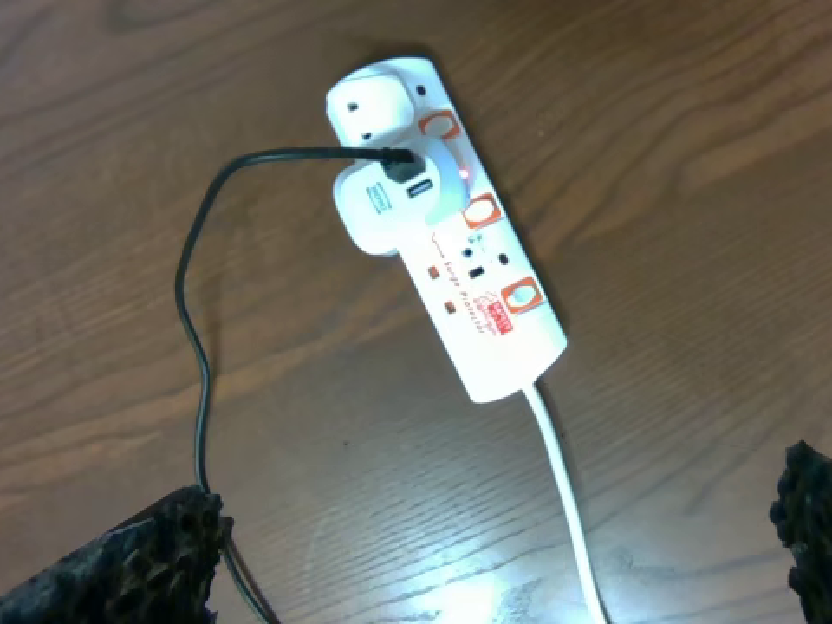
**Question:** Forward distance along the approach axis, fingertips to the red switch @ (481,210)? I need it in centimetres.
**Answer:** 24.4 cm in the pointing direction.

